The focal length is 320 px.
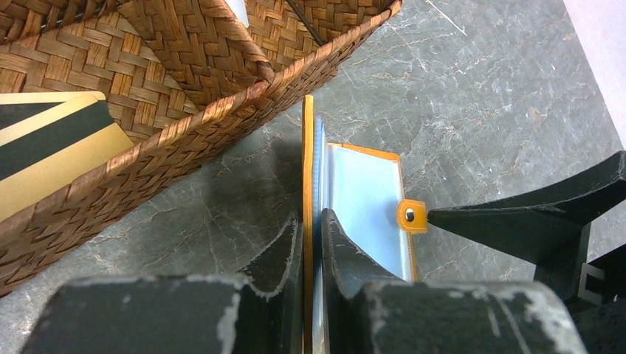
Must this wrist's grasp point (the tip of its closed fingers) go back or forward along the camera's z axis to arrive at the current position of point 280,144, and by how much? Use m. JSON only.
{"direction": "forward", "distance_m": 0.056}

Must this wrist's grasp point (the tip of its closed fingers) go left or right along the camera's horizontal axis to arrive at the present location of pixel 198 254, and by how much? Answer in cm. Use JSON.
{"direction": "left", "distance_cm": 6.1}

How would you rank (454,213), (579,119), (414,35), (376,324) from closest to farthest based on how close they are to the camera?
(376,324) → (454,213) → (414,35) → (579,119)

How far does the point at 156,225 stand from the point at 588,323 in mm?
209

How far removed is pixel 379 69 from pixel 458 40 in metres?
0.139

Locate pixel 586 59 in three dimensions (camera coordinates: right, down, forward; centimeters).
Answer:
(45.1, -20.0, 53.2)

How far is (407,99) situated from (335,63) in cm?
11.8

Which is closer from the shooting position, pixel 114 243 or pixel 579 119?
pixel 114 243

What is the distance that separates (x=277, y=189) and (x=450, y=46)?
258 millimetres

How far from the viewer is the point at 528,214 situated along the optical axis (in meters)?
0.187

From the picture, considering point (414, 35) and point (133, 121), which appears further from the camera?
point (414, 35)

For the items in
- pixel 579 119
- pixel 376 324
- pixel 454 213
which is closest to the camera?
pixel 376 324

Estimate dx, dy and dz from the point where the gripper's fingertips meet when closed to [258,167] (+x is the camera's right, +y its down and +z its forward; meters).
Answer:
(-0.034, -0.025, 0.045)

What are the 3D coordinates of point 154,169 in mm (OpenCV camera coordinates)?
(-61, -3, 118)

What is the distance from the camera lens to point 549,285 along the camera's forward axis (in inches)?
7.48

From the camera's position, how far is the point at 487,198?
30.1cm

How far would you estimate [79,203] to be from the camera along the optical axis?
9.4 cm

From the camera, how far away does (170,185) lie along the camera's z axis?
167 millimetres

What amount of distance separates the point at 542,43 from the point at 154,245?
55.4 centimetres

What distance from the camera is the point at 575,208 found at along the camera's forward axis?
0.168 m

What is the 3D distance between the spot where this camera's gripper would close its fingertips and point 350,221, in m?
0.056

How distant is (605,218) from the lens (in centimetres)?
42.0

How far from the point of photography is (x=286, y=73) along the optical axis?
124mm

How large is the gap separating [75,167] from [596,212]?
0.260m

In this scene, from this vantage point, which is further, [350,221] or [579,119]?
[579,119]

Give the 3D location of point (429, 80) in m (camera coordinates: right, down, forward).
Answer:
(0.105, -0.092, 0.300)

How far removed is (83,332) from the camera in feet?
0.104
